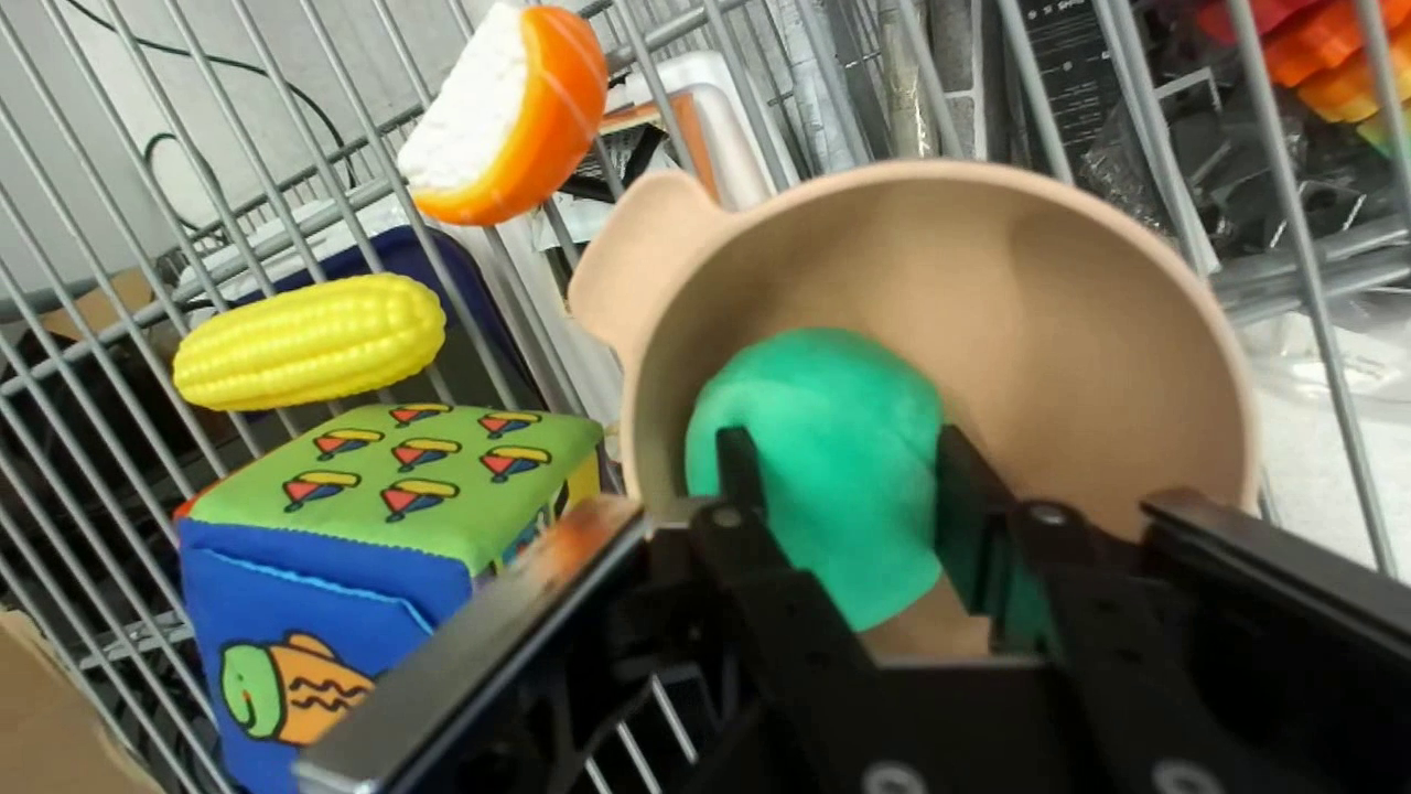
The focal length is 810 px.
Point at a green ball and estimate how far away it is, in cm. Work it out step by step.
Location: (835, 406)
Opposite edges: (726, 366), (933, 540)
Span in pixels = sqrt((933 - 726)^2 + (540 - 366)^2) = 270 px
True span ≈ 5.5 cm
Depth = focal length * true span / span in pixels = 810 * 5.5 / 270 = 16.5 cm
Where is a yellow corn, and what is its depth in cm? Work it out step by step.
Location: (331, 340)
Opposite edges: (297, 290), (319, 401)
Span in pixels = sqrt((319 - 297)^2 + (401 - 290)^2) = 113 px
True span ≈ 3.0 cm
Depth = focal length * true span / span in pixels = 810 * 3.0 / 113 = 21.5 cm
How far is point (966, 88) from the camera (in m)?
0.652
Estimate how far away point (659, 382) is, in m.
0.167
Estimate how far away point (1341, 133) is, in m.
0.513
